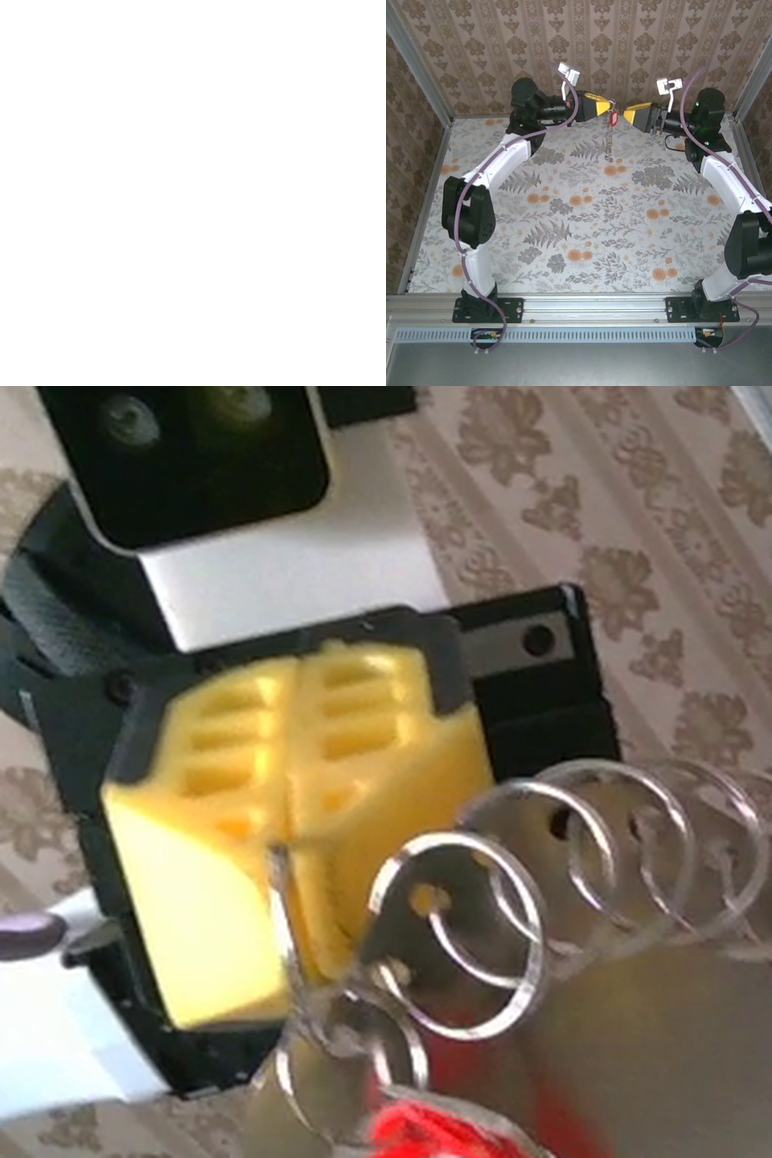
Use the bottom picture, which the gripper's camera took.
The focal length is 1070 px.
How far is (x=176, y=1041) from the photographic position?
1.021ft

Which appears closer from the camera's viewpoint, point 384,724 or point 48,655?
point 384,724

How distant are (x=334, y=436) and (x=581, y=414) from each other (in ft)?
2.054

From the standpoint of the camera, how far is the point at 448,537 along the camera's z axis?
2.542ft

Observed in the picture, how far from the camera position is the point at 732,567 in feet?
2.590

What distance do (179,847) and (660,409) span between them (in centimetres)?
72.4

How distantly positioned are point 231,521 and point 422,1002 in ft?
0.339

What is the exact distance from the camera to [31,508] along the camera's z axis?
2.477ft

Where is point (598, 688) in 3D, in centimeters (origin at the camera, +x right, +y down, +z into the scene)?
(4.1, -1.6, 20.6)

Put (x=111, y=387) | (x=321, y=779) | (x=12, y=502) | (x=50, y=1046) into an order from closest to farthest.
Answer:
1. (x=321, y=779)
2. (x=111, y=387)
3. (x=50, y=1046)
4. (x=12, y=502)

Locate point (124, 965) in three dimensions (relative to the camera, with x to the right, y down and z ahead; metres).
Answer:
(-0.072, 0.055, 0.312)

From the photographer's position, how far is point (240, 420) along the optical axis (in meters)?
0.185

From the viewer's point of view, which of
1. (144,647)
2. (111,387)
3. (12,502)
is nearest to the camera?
(111,387)

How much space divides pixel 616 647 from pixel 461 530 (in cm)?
14.3

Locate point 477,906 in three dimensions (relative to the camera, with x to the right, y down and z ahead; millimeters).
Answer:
(11, 16, 125)

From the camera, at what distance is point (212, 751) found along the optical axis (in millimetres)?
155

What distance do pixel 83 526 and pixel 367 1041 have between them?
181mm

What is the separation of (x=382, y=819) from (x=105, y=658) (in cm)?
15.4

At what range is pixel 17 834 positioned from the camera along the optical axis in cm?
79.1

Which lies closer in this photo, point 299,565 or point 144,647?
point 299,565

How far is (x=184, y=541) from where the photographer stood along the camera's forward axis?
194 millimetres

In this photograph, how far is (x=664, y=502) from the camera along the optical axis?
779mm

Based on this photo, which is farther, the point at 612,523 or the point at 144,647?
the point at 612,523
